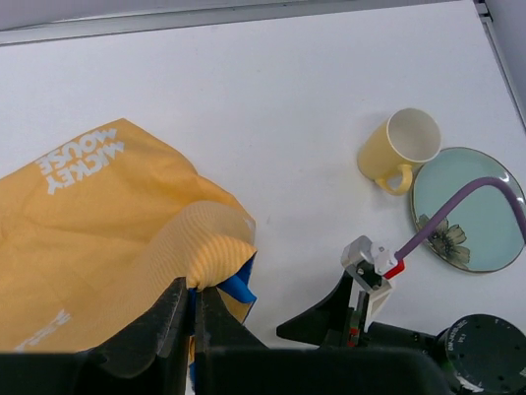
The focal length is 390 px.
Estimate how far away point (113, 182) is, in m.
0.546
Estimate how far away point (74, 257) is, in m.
0.518
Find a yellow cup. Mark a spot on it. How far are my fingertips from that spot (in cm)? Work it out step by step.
Where the fingertips would meet: pixel (195, 286), depth ≈ 14.9 cm
Yellow cup: pixel (404, 143), depth ≈ 55.1 cm
Forward = object depth - fingertip depth = 55.1 - 14.9 = 40.2 cm
Right of the fingertips ≈ 28.8 cm
Down from the fingertips ≈ -16.0 cm
Straight-line distance = √(forward² + right² + down²) = √(40.2² + 28.8² + (-16.0)²) = 52.0 cm
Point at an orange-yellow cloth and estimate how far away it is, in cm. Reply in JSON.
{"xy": [61, 251], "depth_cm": 51.9}
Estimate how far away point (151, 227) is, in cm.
54.0
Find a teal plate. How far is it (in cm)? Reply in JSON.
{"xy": [479, 238], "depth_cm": 59.0}
